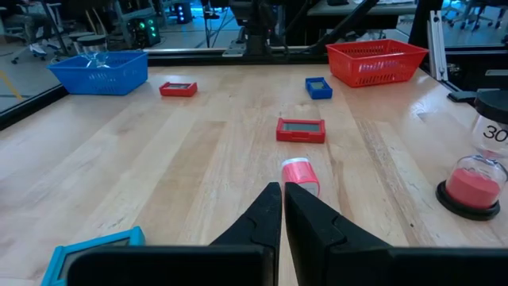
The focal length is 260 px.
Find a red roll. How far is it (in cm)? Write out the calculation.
Location: (301, 174)
Edge pixels: (282, 178), (315, 176)
Apparent size = sqrt((315 - 282)^2 + (178 - 176)^2) = 33 px
Actual size: about 3.0 cm
Depth = focal length * actual size / apparent size = 260 * 3.0 / 33 = 23.6 cm
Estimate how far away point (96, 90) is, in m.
0.498
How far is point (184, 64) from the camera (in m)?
0.639
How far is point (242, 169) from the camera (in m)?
0.290
